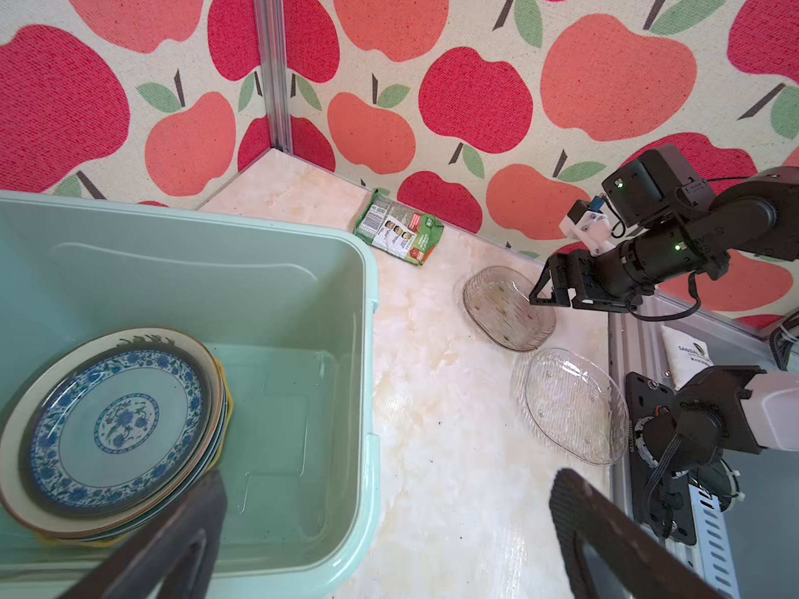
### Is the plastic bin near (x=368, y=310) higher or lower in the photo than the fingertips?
higher

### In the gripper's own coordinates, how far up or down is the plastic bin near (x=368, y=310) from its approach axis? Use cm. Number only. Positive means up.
-4.7

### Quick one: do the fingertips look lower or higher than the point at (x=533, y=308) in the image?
lower

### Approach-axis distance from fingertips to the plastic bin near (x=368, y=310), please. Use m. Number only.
0.178

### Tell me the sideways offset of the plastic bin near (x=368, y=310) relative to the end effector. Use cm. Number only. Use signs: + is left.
+1.5

